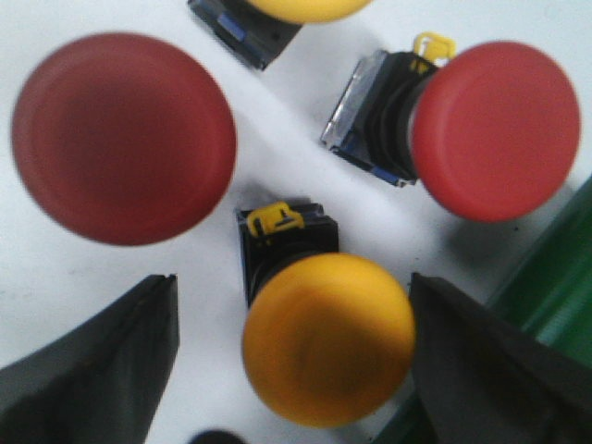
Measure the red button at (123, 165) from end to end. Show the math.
Real size ≈ 3.7 cm
Edges: (123, 33), (123, 243)
Apparent size = 243 - 33 = 210 px
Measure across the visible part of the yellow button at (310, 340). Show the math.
Real size ≈ 3.8 cm
Edges: (243, 340), (413, 340)
Apparent size = 413 - 243 = 170 px
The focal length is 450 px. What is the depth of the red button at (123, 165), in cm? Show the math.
Distance from the camera = focal length · real size / apparent size = 450 · 3.7 / 210 = 7.9 cm
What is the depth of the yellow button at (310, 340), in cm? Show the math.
Distance from the camera = focal length · real size / apparent size = 450 · 3.8 / 170 = 10.1 cm
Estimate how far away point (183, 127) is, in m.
0.082
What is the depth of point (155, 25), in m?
0.147
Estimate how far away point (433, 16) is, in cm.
16.6
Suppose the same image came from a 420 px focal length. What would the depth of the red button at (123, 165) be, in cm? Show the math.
Distance from the camera = focal length · real size / apparent size = 420 · 3.7 / 210 = 7.4 cm
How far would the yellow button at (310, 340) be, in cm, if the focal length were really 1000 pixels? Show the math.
Distance from the camera = focal length · real size / apparent size = 1000 · 3.8 / 170 = 22.4 cm
